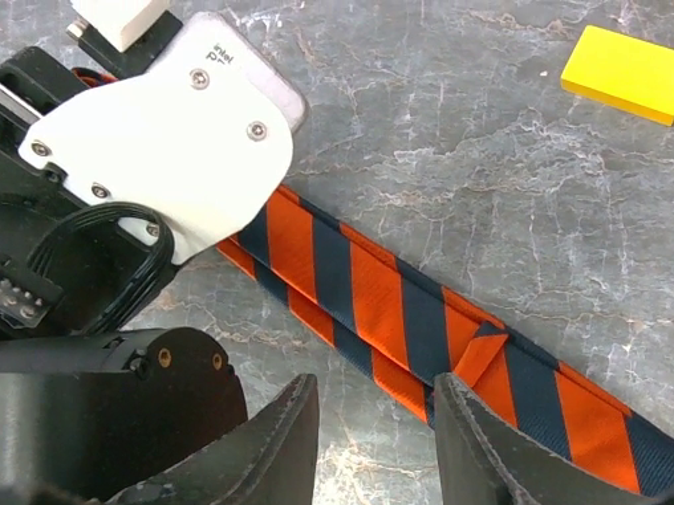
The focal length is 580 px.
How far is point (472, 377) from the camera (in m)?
0.24
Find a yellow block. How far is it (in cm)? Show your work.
Position in the image: (625, 72)
Edges: (618, 108), (641, 40)
Span in pixels = sqrt((641 - 618)^2 + (108 - 40)^2) = 72 px
Actual span: about 2.8 cm
Depth = focal length * actual span / span in pixels = 580 * 2.8 / 72 = 22.6 cm
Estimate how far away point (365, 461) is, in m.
0.27
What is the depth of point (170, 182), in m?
0.17
